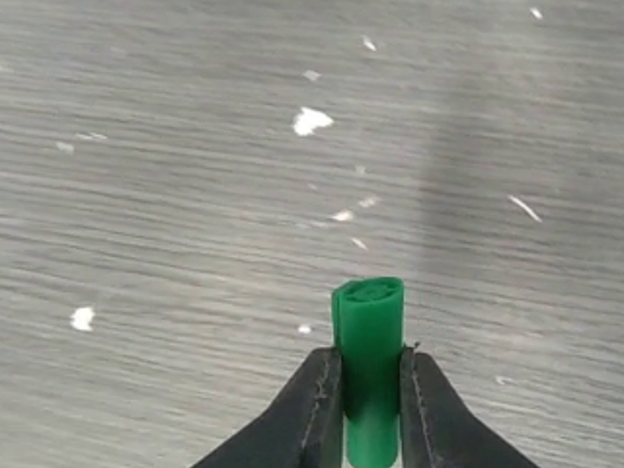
What distance separates the spot at x=289, y=88 from the camera? Reply in plain English.
It's 22.0 centimeters away.
If I'm looking through this camera, how far away is the spot at x=601, y=404? Reply in plain English.
Around 20.9 centimeters.
What's the camera-distance offset of the spot at x=75, y=367 beyond the spot at x=494, y=145? Reply in plain English.
by 6.5 centimeters
What's the z-distance of the spot at x=318, y=102 from the camera? Reply in plain English.
Its depth is about 21.8 centimeters.
What distance separates the spot at x=398, y=307 from the camera? Reply in plain English.
About 13.6 centimeters.
From the camera, how far is the spot at x=318, y=295? Reply in plain English.
23.2 centimeters from the camera.
Give me the direct distance from the spot at x=289, y=88 to the spot at x=601, y=404. Reply in plain English.
Around 12.6 centimeters, point to point.
Let me check the distance from the spot at x=398, y=307 to the spot at x=494, y=145. Reply in plain English.
Approximately 8.4 centimeters.
